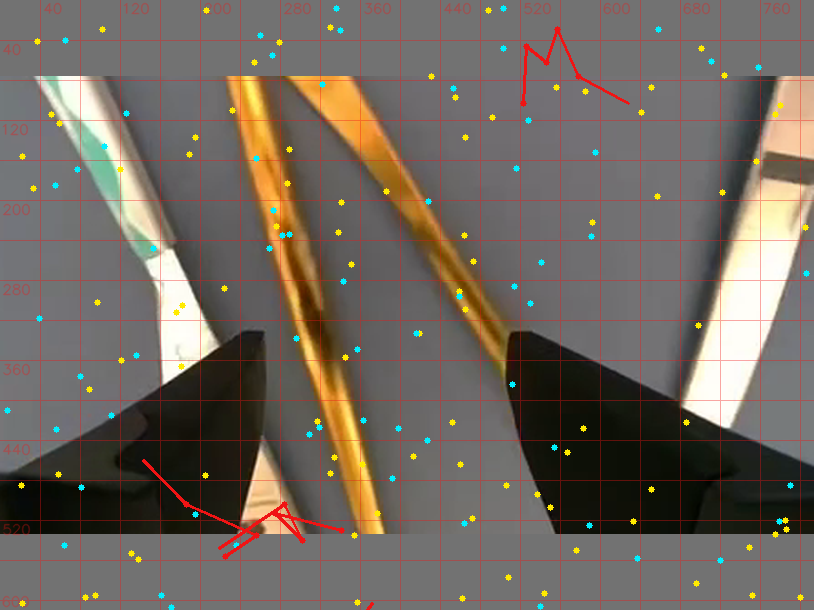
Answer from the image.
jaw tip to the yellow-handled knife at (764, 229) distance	3.3 inches
